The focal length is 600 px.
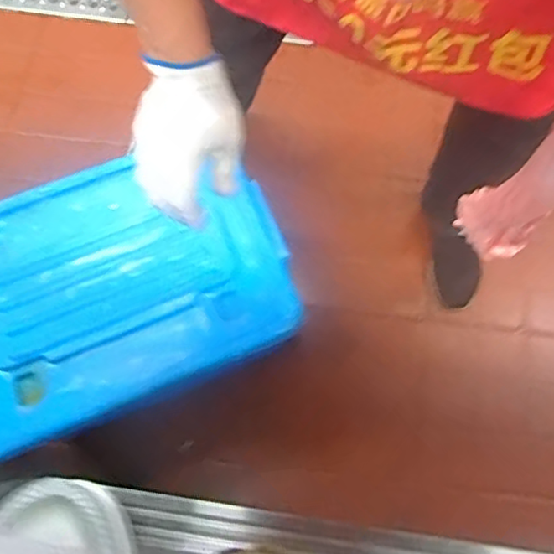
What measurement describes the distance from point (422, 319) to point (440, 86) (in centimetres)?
57.7

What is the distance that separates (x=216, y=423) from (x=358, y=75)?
2.545ft

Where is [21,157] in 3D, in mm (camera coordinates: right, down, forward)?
(-519, -244, 1281)

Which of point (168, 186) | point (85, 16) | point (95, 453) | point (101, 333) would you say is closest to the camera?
point (168, 186)

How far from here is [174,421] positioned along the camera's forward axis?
3.667 feet

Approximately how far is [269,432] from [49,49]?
0.950m

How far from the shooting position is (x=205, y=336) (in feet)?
2.830

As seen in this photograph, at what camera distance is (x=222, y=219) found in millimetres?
896

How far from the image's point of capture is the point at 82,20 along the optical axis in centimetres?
136.4

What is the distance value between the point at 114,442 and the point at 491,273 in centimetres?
76.2

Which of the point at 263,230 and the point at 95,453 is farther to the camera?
the point at 95,453

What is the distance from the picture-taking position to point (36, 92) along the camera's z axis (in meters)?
1.322

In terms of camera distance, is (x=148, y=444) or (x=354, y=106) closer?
(x=148, y=444)

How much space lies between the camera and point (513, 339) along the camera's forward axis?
1.162 m

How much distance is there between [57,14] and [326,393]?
102.1cm

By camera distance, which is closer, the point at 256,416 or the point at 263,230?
the point at 263,230

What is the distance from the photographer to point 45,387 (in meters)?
0.883

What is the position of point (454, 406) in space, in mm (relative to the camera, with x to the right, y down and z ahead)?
(342, 250, 1146)

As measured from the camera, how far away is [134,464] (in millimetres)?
1071

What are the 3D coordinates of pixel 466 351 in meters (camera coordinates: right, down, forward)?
(0.378, 0.149, 1.180)

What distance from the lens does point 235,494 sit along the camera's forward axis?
1042 millimetres

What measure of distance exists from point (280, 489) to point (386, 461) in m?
0.204

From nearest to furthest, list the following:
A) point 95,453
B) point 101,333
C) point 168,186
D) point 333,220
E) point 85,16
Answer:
point 168,186
point 101,333
point 95,453
point 333,220
point 85,16
